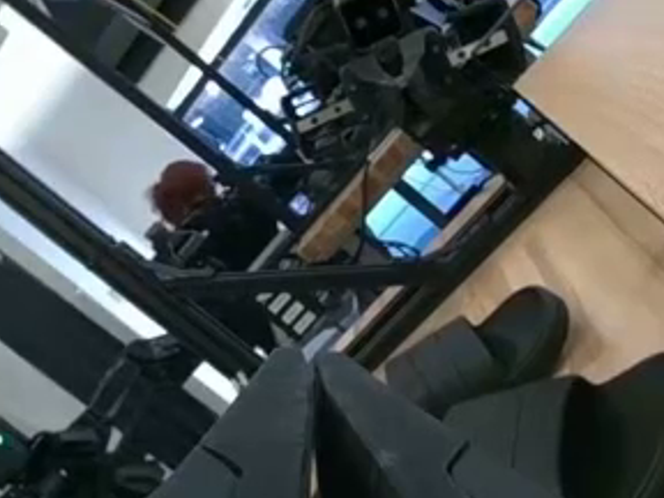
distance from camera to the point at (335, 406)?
3.4in
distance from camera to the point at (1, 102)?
151.6in
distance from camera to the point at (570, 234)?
25.5in
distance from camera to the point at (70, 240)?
31.0in
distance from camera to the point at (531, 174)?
29.4in
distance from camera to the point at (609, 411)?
15.7in
